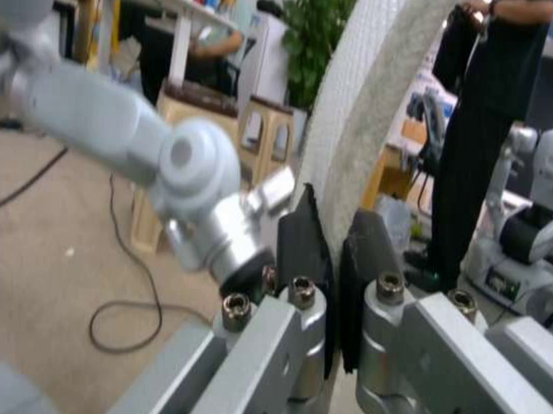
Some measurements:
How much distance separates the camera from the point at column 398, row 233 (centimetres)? 213.7 centimetres
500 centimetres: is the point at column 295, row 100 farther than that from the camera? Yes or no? no
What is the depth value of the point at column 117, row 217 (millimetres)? 1390 millimetres
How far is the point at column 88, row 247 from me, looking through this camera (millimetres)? 1166 millimetres
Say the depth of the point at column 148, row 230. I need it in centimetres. 124.2 centimetres
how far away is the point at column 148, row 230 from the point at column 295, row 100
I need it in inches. 107.6 inches
